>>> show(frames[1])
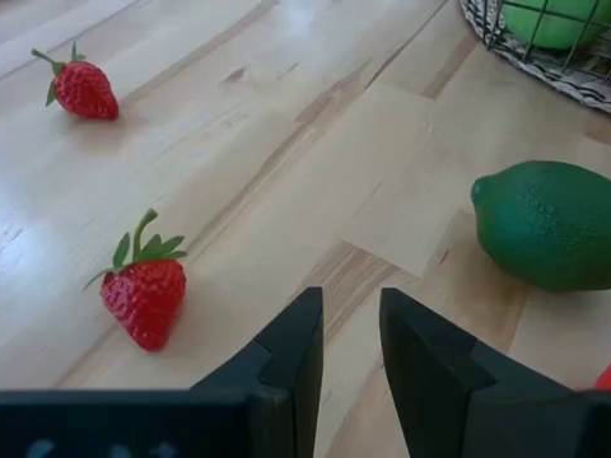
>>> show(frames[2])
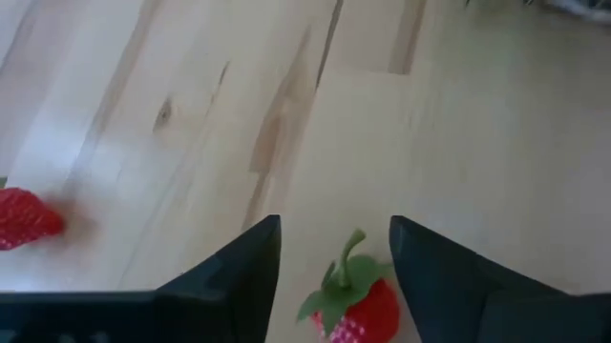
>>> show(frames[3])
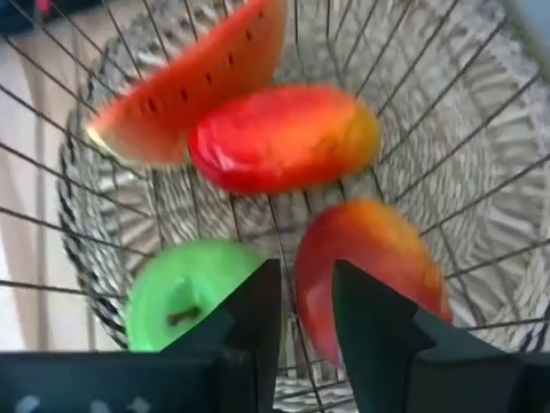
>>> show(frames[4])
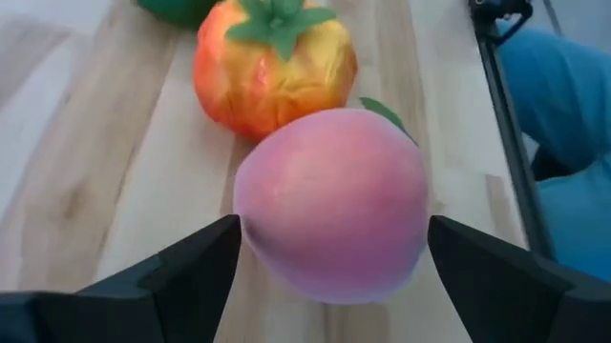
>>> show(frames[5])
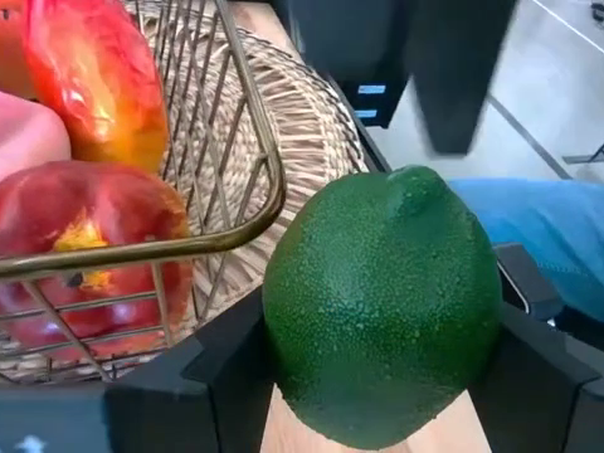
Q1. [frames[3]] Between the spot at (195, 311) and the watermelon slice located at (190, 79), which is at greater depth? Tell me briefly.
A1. The more distant is the watermelon slice located at (190, 79).

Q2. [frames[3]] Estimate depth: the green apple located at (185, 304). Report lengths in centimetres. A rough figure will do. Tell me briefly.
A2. Its depth is about 17 cm.

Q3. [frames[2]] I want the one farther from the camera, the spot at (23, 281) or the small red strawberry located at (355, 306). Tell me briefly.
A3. The spot at (23, 281) lies farther out.

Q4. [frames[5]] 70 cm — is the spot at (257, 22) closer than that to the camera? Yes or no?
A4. yes

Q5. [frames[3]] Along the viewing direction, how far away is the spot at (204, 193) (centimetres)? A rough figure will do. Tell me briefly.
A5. It's 26 cm away.

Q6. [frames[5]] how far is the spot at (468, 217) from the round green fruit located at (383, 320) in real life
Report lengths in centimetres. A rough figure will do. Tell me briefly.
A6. Approximately 3 cm.

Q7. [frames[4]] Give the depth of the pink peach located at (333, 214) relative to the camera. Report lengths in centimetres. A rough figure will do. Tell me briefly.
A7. Maybe 10 cm.

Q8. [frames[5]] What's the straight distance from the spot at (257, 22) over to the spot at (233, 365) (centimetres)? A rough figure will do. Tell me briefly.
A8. Best guess: 44 cm.

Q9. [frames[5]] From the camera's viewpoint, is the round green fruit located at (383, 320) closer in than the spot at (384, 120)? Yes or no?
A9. yes

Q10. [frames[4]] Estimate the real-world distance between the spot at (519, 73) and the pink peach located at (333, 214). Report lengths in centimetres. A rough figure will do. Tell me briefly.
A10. The distance is about 59 cm.

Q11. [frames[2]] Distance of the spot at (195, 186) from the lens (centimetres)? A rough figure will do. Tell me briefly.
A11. Roughly 16 cm from the viewpoint.

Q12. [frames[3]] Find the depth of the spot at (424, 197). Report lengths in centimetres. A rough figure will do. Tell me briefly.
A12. It's about 25 cm away.

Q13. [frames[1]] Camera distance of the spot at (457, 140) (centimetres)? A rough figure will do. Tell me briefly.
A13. Close to 24 cm.

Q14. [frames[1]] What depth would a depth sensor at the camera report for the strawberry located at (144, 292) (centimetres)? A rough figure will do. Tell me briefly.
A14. 16 cm from the camera.

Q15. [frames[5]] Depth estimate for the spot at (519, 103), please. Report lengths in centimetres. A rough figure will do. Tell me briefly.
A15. I'd say 216 cm.

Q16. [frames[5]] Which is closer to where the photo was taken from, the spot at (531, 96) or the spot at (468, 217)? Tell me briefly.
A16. the spot at (468, 217)

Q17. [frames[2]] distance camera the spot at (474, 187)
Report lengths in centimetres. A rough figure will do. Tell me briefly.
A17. It's 13 cm away.

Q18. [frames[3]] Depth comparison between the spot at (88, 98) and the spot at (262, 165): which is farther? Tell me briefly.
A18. The farther one is the spot at (88, 98).

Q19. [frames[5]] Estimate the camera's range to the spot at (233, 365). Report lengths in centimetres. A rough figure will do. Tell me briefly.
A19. About 7 cm from the camera.

